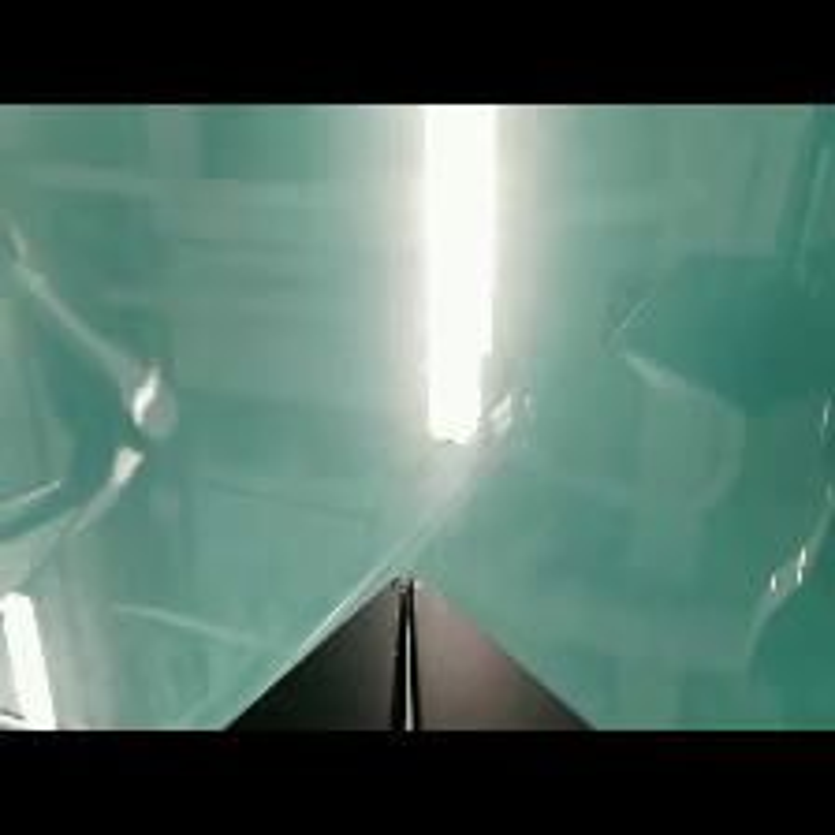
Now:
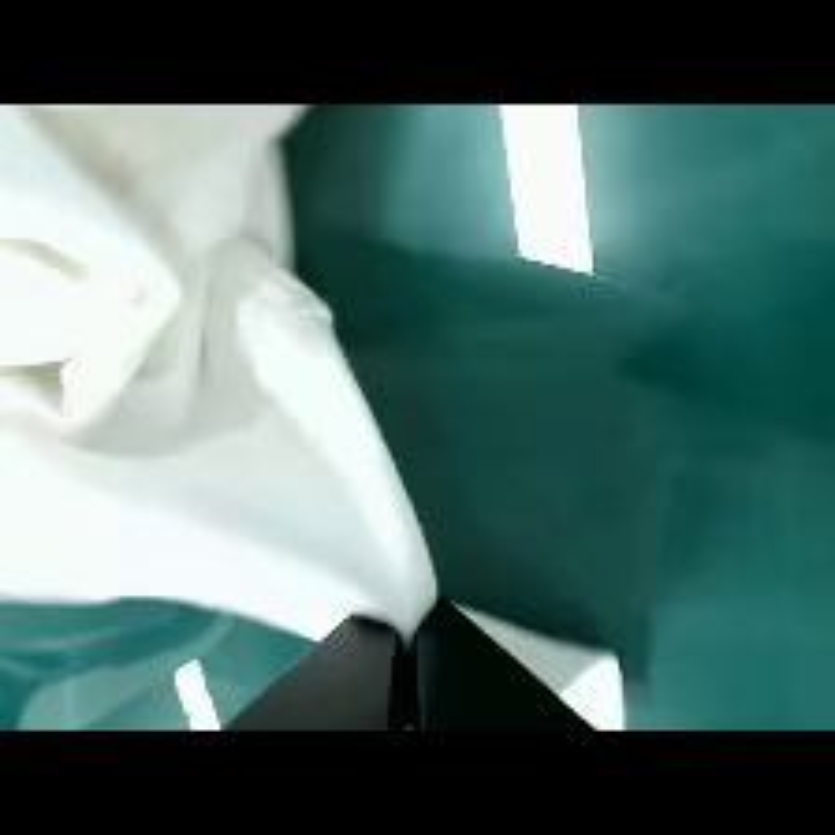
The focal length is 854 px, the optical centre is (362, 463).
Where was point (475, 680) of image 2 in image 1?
on the gripper
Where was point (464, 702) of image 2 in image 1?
on the gripper
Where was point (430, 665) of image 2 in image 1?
on the gripper
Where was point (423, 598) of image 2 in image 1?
moved
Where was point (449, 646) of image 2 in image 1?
on the gripper
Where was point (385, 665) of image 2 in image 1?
on the gripper
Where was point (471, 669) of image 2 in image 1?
on the gripper
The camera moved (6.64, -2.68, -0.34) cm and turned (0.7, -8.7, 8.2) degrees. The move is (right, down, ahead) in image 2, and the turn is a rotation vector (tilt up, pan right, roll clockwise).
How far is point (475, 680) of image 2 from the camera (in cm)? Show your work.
Same point in image 1: it moves with the camera, so can't triangulate
Estimated depth ≈ 12.0 cm
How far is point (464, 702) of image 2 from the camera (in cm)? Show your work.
Same point in image 1: it moves with the camera, so can't triangulate
Estimated depth ≈ 11.4 cm
